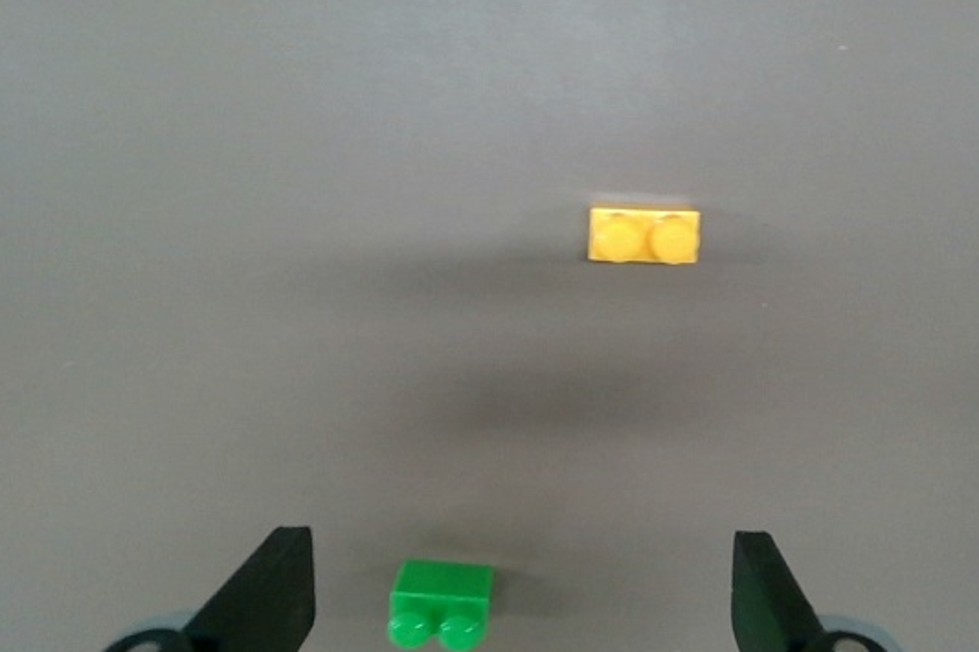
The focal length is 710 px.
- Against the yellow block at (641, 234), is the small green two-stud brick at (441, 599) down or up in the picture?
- down
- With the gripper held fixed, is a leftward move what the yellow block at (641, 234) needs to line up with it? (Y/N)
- Y
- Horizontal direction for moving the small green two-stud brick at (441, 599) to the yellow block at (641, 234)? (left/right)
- right
